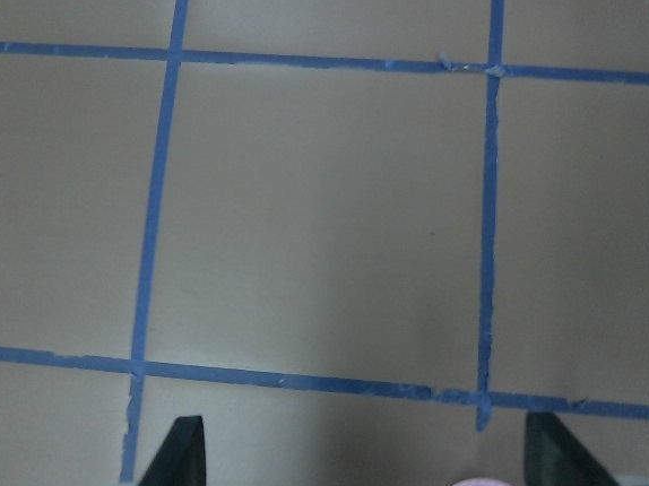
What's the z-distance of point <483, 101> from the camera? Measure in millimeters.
Roughly 388 millimeters from the viewpoint.
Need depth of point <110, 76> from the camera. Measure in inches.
16.2 inches or so.
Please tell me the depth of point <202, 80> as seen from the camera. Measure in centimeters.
That's 40.5 centimeters.
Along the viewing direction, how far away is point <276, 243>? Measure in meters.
Somewhere near 0.382 meters.
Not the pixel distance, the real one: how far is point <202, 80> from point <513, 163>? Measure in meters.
Roughly 0.242 meters.
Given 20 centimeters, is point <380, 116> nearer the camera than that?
no
